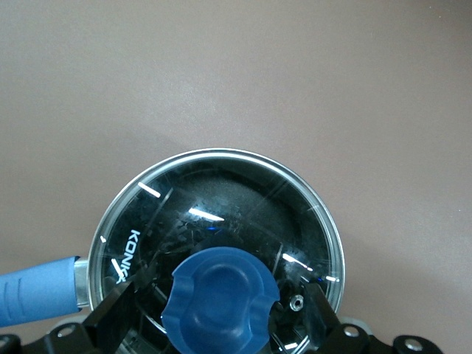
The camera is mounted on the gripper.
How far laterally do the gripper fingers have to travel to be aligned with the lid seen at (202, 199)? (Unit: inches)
0.6 inches to the left, approximately.
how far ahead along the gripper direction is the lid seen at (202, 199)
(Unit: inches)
About 1.5 inches.
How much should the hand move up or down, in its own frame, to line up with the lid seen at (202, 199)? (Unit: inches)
It's 1.8 inches up.
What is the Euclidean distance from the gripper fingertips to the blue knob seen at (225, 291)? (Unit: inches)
Roughly 0.5 inches.
